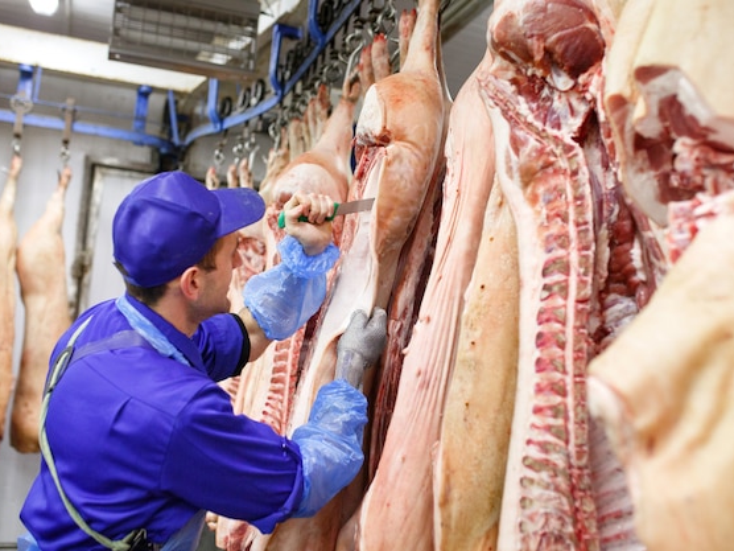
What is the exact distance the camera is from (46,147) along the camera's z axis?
19.2ft

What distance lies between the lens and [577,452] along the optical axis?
4.02ft

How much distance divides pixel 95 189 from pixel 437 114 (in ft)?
14.3

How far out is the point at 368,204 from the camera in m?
2.10

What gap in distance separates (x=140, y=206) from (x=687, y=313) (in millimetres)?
1561

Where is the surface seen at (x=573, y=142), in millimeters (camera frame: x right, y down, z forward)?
(338, -218, 1378)

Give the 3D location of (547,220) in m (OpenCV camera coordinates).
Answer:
(0.29, -0.09, 1.33)

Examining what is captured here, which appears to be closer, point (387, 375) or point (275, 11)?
point (387, 375)

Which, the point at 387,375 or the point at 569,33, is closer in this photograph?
the point at 569,33

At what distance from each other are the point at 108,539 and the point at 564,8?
147cm

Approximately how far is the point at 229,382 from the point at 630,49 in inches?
105

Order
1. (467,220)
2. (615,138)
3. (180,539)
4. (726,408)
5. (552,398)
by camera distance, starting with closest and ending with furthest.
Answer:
(726,408), (615,138), (552,398), (467,220), (180,539)

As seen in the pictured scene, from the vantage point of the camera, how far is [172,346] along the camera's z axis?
81.1 inches

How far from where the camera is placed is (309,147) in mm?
3289

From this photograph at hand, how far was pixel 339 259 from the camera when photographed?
2.26 metres

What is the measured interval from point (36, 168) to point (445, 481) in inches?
202

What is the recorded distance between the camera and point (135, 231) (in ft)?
6.75

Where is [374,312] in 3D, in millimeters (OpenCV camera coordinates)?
(17, 88, 2006)

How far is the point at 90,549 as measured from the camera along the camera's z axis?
6.35 ft

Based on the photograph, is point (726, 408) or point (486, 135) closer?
point (726, 408)

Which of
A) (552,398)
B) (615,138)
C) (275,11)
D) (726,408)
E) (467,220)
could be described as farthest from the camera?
(275,11)

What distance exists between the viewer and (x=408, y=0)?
343 cm

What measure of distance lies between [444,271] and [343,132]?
122 cm
